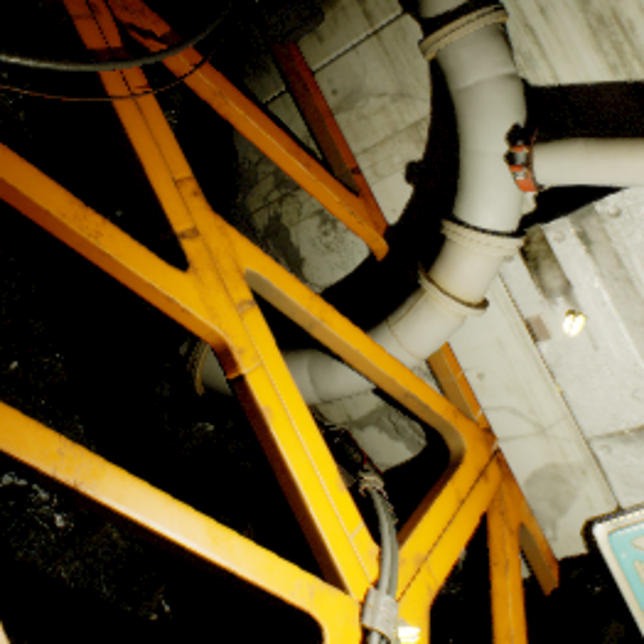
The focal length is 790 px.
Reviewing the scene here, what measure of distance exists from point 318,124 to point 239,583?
3.83 metres

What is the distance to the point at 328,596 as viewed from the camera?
4.76 m

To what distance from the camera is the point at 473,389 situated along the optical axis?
701cm

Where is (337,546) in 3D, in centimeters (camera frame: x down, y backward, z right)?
(130, -497, 6)

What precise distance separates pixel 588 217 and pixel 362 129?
199cm

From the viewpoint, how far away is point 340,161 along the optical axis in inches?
262

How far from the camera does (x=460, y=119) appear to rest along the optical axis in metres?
5.59

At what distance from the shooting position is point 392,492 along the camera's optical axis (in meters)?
7.42

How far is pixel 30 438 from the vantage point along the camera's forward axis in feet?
11.5

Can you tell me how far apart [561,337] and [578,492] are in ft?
5.03

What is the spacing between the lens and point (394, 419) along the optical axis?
7.48 metres

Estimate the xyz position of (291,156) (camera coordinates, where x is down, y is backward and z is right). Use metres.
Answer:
(-1.31, -5.99, -0.26)

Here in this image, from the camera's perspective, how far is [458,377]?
22.6ft

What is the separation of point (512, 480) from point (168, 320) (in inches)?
125

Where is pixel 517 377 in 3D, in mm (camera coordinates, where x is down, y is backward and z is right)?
(398, -6784, 1555)

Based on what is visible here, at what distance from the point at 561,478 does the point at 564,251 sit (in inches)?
81.5

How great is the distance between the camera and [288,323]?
7695 mm
